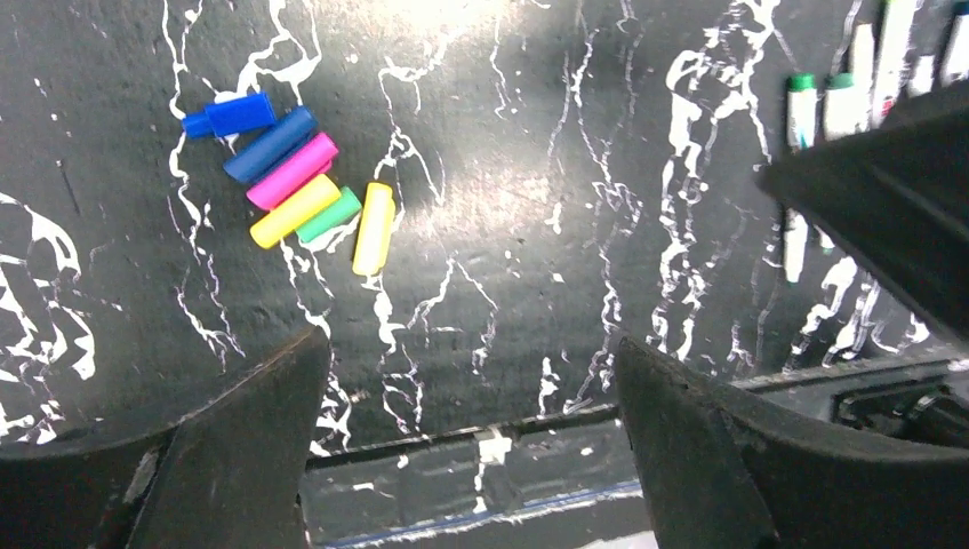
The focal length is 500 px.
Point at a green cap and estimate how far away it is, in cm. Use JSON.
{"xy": [802, 80], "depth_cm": 26.3}
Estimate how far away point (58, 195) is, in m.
0.197
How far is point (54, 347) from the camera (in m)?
0.220
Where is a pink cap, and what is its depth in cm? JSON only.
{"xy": [311, 160], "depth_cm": 20.8}
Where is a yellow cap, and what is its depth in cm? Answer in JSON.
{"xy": [378, 200], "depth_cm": 22.5}
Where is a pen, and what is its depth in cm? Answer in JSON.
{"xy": [896, 29], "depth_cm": 26.6}
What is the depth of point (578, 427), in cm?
33.3
